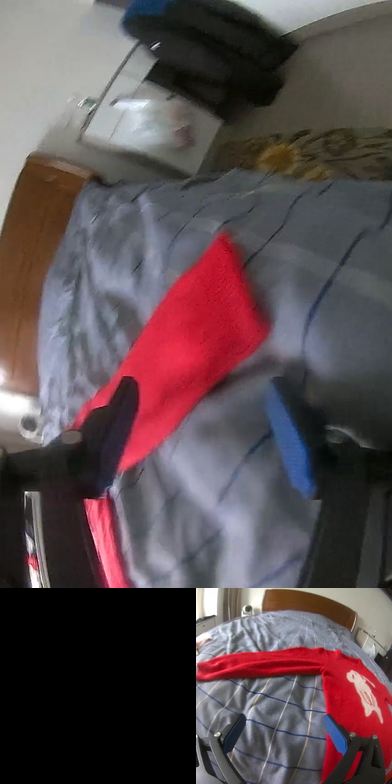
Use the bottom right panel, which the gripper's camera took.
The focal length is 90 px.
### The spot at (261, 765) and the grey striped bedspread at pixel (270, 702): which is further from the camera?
The grey striped bedspread at pixel (270, 702)

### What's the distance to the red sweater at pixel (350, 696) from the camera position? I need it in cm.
18.3 cm

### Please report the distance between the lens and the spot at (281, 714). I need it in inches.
5.1 in

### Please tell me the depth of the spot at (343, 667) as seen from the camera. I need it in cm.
28.0 cm

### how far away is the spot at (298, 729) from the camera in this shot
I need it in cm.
12.1 cm

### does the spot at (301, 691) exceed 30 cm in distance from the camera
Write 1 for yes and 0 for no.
0

